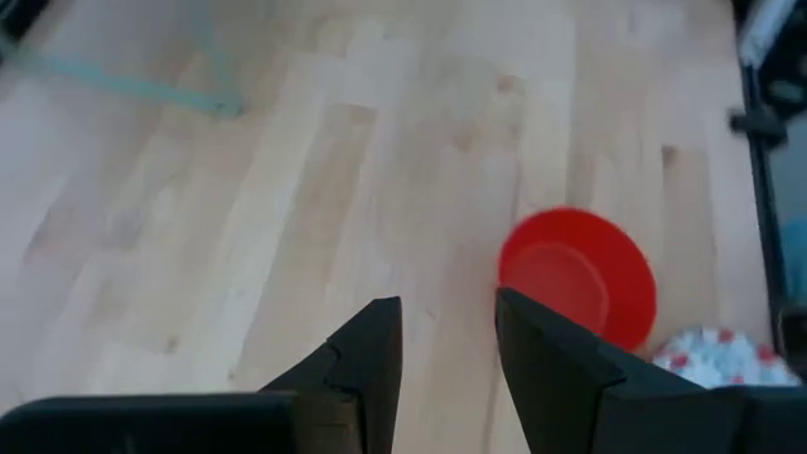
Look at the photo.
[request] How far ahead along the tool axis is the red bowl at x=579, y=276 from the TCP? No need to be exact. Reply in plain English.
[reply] The red bowl: 21 cm.
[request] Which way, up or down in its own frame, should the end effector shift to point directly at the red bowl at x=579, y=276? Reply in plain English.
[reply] Go down.
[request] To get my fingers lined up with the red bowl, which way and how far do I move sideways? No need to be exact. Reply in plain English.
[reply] Something like 13 cm right.
